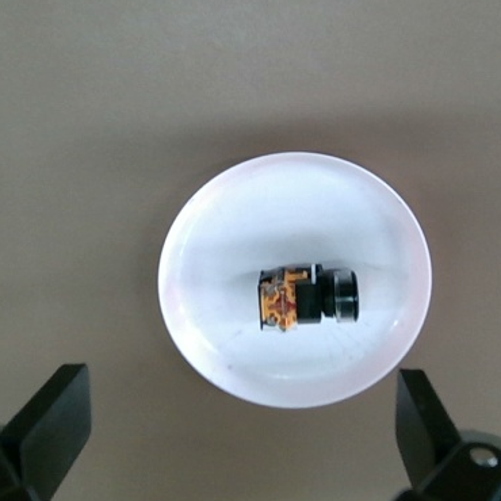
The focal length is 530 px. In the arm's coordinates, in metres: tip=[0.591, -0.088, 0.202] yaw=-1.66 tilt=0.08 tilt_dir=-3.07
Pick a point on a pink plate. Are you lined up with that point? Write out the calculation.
Pink plate: pixel (240, 244)
Going straight down, the gripper lands at: (259, 221)
Gap right in the image ≈ -0.015 m
Gap up in the image ≈ -0.015 m
Image right, in the arm's axes = (cos(yaw), sin(yaw)) = (cos(-1.66), sin(-1.66)) = (-0.089, -0.996)
Image up, in the arm's axes = (-sin(yaw), cos(yaw)) = (0.996, -0.089)
Move = gap right × image right + gap up × image up = -0.015 × (-0.089, -0.996) + (-0.015) × (0.996, -0.089) = (-0.014, 0.016) m
Goal = tip + move = (0.591, -0.088) + (-0.014, 0.016) = (0.577, -0.072) m
Length of the move = √((-0.014)² + 0.016²) = 0.021 m
Lined up (within 0.02 m)? 0.021 ≥ 0.02, so no
